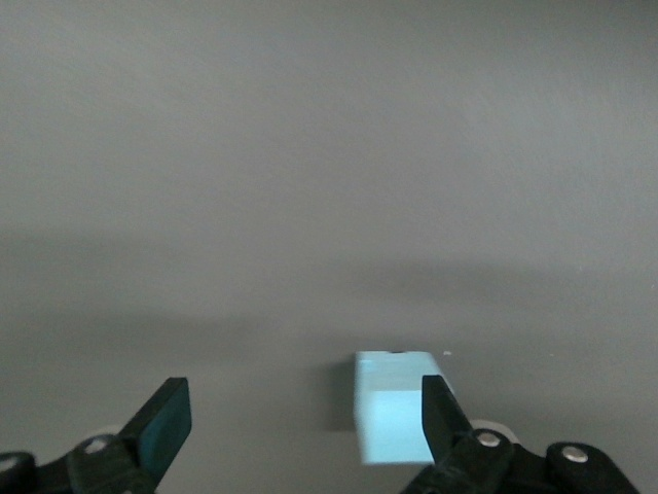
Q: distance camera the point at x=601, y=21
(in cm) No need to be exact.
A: About 30 cm
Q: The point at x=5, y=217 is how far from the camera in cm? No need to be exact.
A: About 30 cm
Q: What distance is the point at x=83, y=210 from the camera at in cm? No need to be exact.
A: About 30 cm
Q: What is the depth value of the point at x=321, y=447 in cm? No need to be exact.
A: About 35 cm
